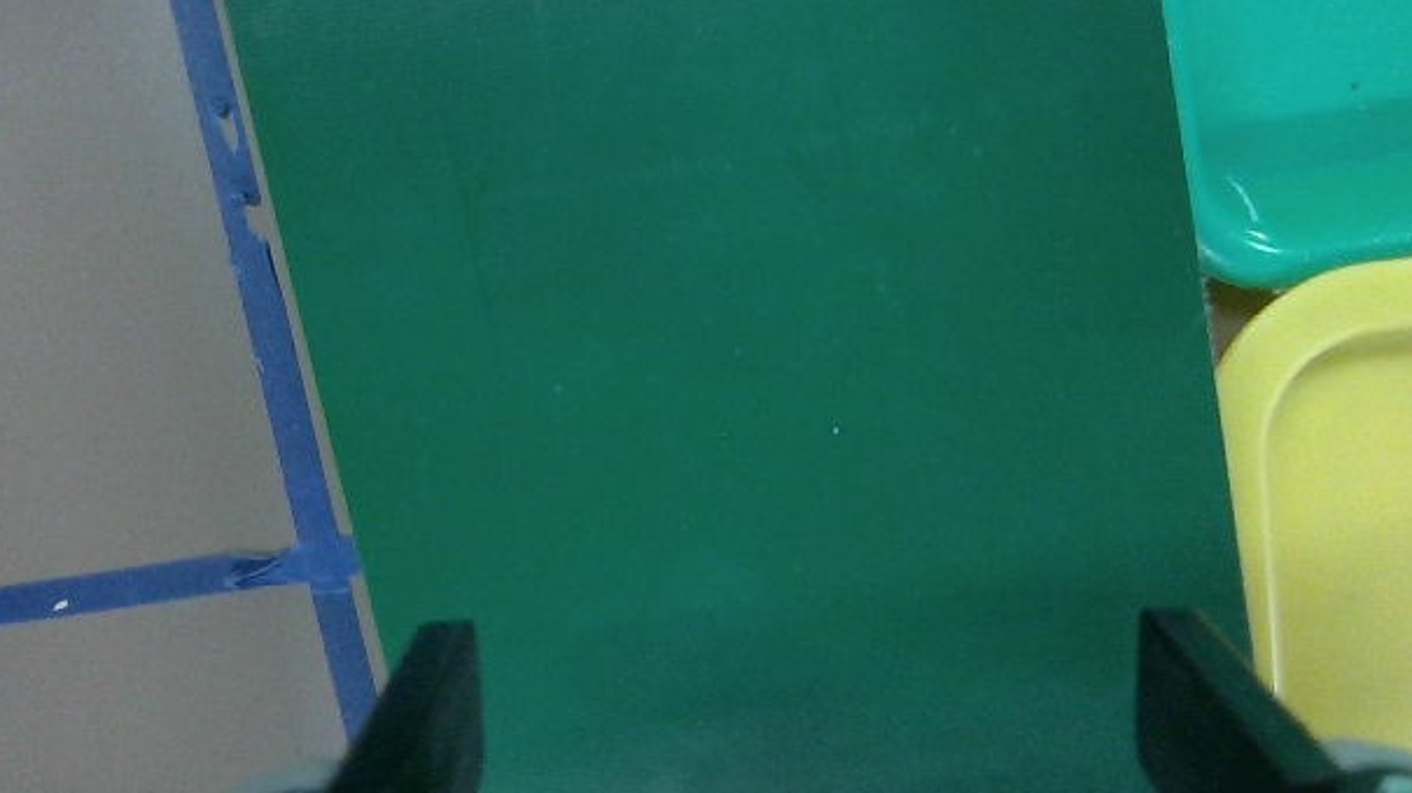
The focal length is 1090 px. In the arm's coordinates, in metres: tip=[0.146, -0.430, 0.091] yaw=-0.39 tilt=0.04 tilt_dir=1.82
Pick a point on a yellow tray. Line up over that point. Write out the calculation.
Yellow tray: at (1340, 383)
Going straight down, the gripper lands at: (794, 574)
Error right in the image ≈ 0.127 m
Error up in the image ≈ 0.018 m
Image right, in the arm's axes = (cos(yaw), sin(yaw)) = (cos(-0.39), sin(-0.39)) = (0.925, -0.380)
Image up, in the arm's axes = (-sin(yaw), cos(yaw)) = (0.380, 0.925)
Move = error right × image right + error up × image up = 0.127 × (0.925, -0.380) + 0.018 × (0.380, 0.925) = (0.124, -0.032) m
Target = tip + move = (0.146, -0.430) + (0.124, -0.032) = (0.270, -0.462) m
Distance to move = √(0.124² + (-0.032)²) = 0.128 m
Lined up before moving (within 0.02 m)? 0.128 ≥ 0.02, so no
